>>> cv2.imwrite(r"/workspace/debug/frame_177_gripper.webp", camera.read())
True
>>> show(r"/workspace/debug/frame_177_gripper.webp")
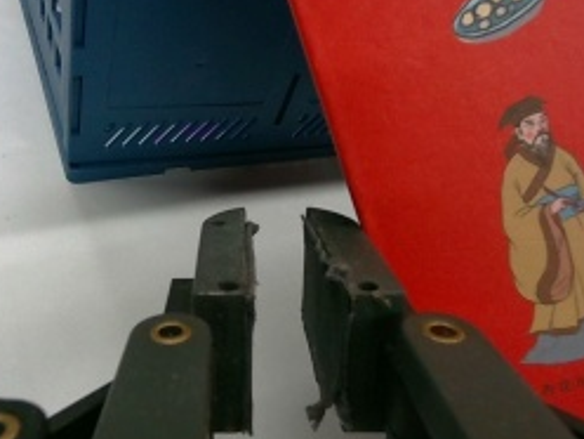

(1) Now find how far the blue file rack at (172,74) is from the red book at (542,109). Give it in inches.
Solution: roughly 4.4 inches
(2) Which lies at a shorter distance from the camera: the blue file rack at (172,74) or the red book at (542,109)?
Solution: the red book
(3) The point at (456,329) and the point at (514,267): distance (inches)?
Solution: roughly 1.2 inches
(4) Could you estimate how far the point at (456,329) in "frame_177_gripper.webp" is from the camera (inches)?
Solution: roughly 2.9 inches
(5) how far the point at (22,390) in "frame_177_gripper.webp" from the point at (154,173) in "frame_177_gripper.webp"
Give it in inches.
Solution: roughly 3.8 inches
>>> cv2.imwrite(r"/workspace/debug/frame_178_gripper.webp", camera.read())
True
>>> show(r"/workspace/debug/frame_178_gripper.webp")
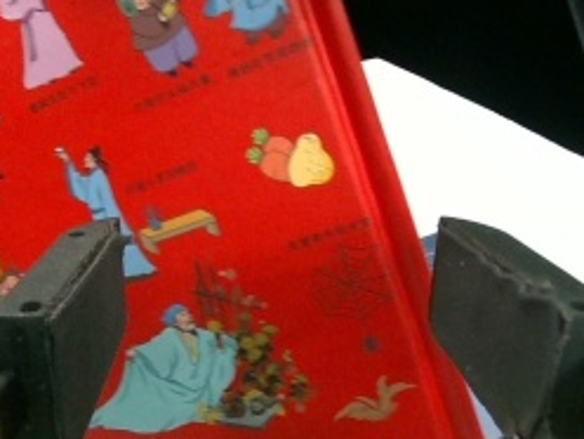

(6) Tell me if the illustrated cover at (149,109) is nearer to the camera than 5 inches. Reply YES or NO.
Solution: YES
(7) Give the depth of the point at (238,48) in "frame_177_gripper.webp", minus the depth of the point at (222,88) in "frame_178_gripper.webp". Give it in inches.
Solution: 3.2 inches
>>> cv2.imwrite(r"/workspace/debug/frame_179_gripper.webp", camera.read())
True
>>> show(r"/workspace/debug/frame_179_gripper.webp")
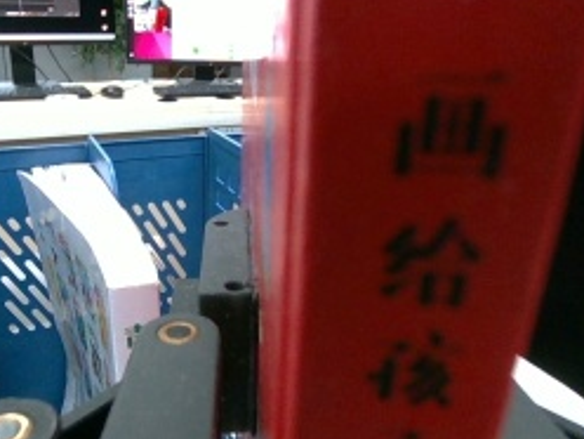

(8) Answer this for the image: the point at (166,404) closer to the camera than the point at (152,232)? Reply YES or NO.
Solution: YES
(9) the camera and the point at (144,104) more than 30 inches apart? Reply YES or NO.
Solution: YES
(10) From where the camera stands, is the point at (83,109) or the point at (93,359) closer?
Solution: the point at (93,359)
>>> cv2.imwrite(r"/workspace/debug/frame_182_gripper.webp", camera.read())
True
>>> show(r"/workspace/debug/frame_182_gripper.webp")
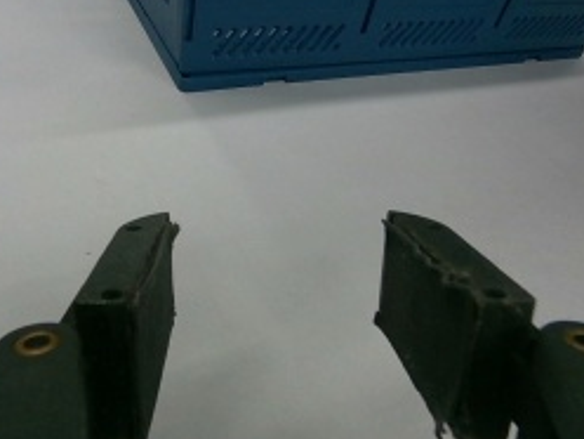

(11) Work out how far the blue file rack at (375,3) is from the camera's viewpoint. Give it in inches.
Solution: roughly 8.9 inches
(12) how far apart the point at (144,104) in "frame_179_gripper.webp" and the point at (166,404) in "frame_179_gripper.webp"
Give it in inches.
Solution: roughly 63.9 inches
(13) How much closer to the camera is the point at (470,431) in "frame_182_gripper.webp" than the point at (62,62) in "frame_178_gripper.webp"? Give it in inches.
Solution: 0.8 inches
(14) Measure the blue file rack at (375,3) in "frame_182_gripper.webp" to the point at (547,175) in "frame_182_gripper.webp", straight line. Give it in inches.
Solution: roughly 4.1 inches
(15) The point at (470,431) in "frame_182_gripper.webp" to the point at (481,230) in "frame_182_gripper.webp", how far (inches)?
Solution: roughly 4.9 inches
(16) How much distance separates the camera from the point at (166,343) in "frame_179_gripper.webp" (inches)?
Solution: roughly 2.8 inches
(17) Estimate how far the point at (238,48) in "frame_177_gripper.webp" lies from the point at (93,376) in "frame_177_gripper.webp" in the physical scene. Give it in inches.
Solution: roughly 4.6 inches
